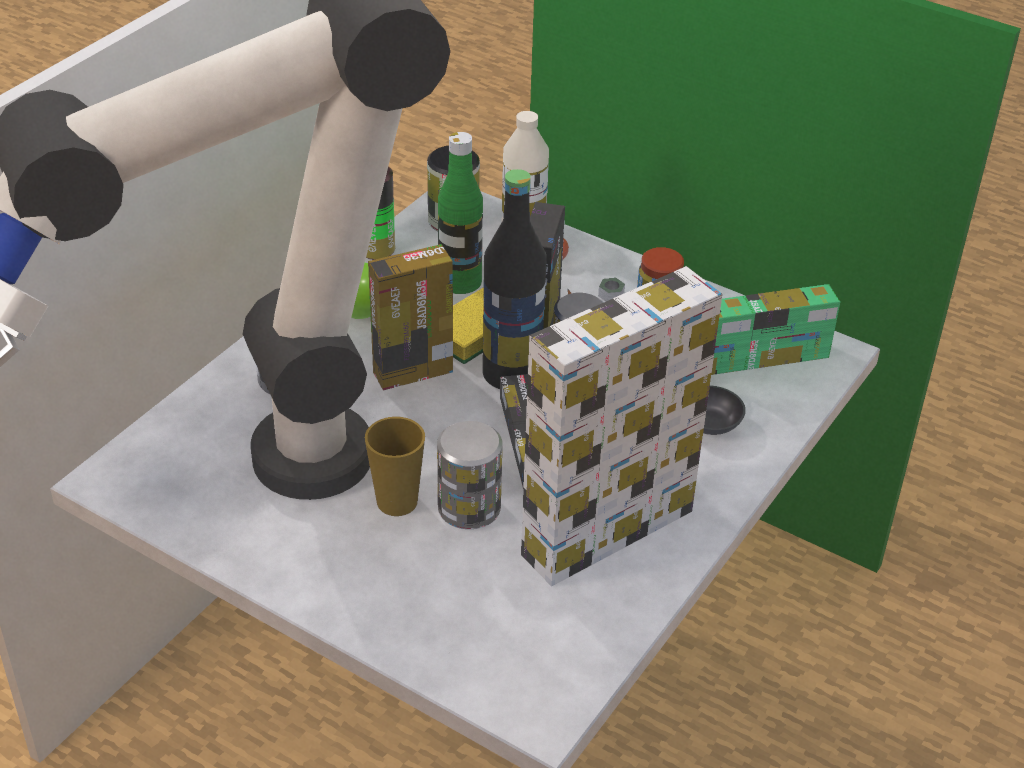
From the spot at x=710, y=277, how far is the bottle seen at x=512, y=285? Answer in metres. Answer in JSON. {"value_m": 0.71}
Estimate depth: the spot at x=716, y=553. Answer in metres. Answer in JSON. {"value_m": 1.81}
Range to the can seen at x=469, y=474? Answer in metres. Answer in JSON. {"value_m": 1.77}
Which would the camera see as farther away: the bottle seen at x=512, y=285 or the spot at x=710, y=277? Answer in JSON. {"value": "spot at x=710, y=277"}
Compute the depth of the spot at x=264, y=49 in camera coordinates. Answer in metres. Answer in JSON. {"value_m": 1.56}
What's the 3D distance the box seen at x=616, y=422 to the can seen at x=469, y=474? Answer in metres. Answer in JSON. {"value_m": 0.20}
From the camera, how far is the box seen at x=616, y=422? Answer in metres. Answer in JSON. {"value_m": 1.66}
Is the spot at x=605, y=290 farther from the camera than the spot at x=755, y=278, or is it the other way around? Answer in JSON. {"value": "spot at x=755, y=278"}
